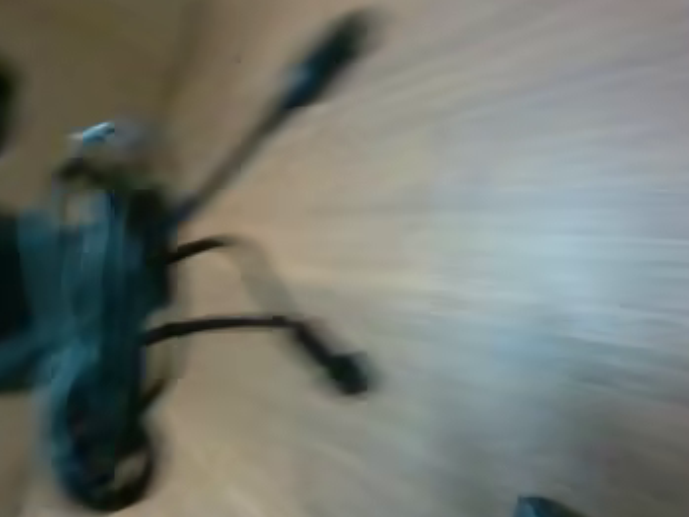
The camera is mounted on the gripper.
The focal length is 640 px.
(1) Which has the lower depth value, the point at (x=380, y=373) or the point at (x=107, y=97)?
Solution: point at (x=380, y=373)
(2) Less than 0.2 meters from the camera: is that where the point at (x=364, y=332) is? True or false?
Solution: False.
(3) What depth would a depth sensor at the camera report for the point at (x=626, y=221) in m? Just the number.
Solution: 0.255
(4) How far is the point at (x=48, y=308) from where the picture was taken in m? Just the number.
Solution: 0.186
